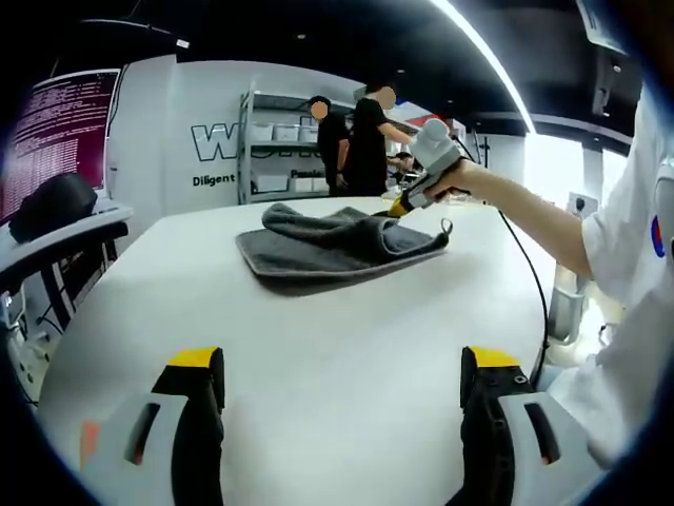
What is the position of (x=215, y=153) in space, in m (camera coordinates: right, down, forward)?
(-1.489, -1.180, 2.161)

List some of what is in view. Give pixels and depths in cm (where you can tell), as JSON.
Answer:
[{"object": "towel", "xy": [337, 240], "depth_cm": 39.5}, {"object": "white table", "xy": [316, 337], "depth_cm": 18.3}, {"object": "ceiling strip light", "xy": [495, 58]}]

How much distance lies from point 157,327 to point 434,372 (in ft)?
0.858

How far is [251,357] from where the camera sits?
15.3cm

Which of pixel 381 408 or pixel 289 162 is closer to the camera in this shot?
pixel 381 408

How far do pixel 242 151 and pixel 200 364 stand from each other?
2.713 meters

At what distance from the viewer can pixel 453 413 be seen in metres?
0.102

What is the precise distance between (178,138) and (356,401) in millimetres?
2874

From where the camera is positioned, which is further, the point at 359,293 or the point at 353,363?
the point at 359,293

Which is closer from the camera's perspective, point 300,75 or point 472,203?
point 472,203

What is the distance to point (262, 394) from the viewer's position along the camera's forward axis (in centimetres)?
12.1

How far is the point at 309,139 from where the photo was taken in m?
2.396

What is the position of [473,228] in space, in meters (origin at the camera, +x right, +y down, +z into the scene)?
(0.442, -0.082, 0.647)

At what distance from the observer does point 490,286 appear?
0.879 ft

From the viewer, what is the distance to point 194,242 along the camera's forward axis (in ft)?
1.436

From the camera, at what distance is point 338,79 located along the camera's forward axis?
272.4 centimetres

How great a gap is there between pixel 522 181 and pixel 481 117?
197.5 centimetres

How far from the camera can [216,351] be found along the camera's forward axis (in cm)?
8.9
